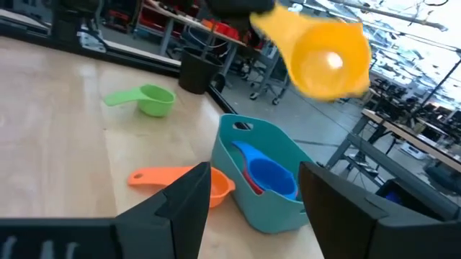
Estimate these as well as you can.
Q: lateral offset of the blue cup at <272, 177> from the end effector's fingertips. Use cm. Answer in JSON. Use signs: + is right.
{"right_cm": 5.6}
Find how much the blue cup at <272, 177> is above or below the end effector axis, per the wrist camera. Use cm. Answer in JSON. Positive means up.
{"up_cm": -14.8}
In the direction the gripper is pointing, how far off is the blue cup at <272, 177>? Use cm. Answer in JSON.
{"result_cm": 23.3}
